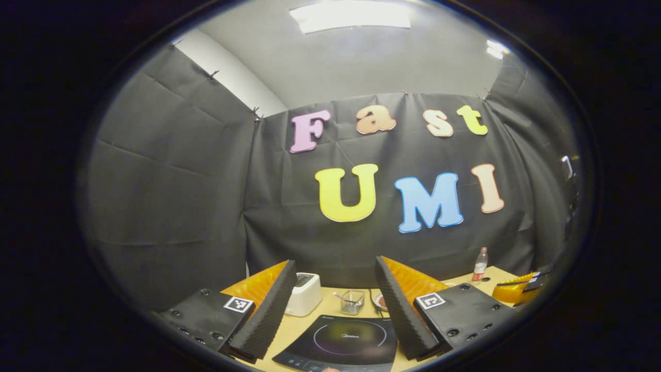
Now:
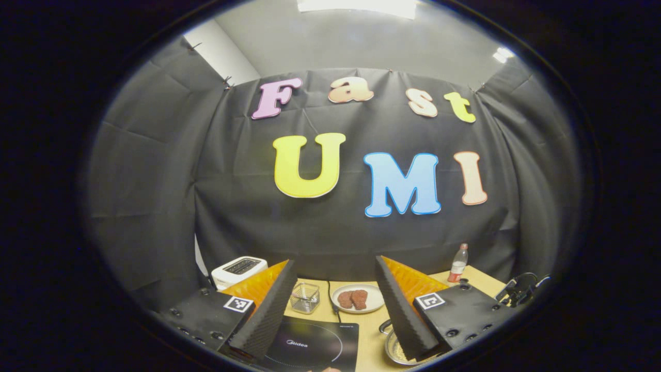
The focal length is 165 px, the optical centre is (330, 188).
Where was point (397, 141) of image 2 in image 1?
[421, 164]
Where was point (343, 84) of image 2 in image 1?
[367, 115]
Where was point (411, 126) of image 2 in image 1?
[432, 148]
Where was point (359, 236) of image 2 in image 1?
[395, 249]
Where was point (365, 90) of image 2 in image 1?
[388, 119]
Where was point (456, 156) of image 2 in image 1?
[474, 170]
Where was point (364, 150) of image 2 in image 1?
[394, 176]
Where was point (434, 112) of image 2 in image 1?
[450, 131]
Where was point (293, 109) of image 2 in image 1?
[327, 142]
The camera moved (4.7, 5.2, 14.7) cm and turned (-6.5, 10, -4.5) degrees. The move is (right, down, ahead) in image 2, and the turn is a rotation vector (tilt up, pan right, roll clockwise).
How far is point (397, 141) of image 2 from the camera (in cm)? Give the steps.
Same point in image 1: (421, 164)
Lens distortion: too large to triangulate
Estimated depth ≈ 74.7 cm
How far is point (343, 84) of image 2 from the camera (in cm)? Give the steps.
Same point in image 1: (367, 115)
Lens distortion: too large to triangulate
Estimated depth ≈ 84.1 cm
